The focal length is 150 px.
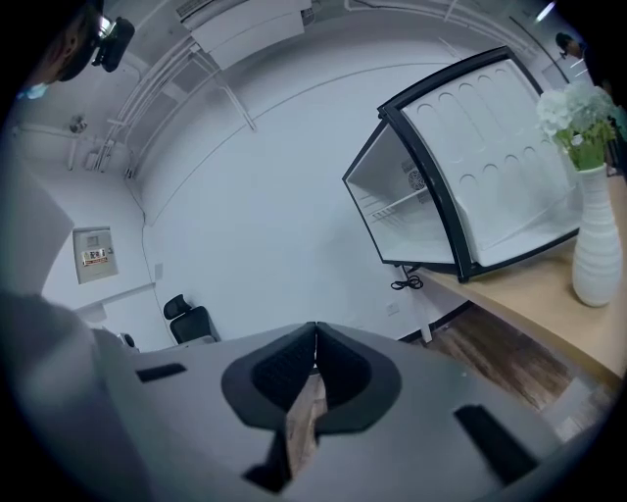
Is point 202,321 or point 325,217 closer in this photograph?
point 325,217

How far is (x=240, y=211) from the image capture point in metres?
0.991

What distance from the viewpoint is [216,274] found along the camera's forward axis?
1087mm

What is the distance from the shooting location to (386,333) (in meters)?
0.977

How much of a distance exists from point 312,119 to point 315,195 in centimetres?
58.9

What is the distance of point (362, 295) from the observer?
96.1cm

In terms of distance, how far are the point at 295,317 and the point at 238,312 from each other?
1.658 ft

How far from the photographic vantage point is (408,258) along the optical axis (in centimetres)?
51.4

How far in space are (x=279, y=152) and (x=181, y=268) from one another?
1395mm

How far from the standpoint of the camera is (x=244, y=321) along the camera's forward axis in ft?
3.653

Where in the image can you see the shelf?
[396,207]

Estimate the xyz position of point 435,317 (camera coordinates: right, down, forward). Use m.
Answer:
(0.909, 0.502, 0.890)

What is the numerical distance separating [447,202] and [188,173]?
176.9 centimetres

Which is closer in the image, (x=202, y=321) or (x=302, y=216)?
(x=302, y=216)

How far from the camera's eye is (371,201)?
2.123 ft

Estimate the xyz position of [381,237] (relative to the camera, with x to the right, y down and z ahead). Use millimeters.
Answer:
(305, -65, 657)

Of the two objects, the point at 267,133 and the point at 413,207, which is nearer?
the point at 413,207

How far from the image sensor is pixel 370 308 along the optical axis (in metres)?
0.966
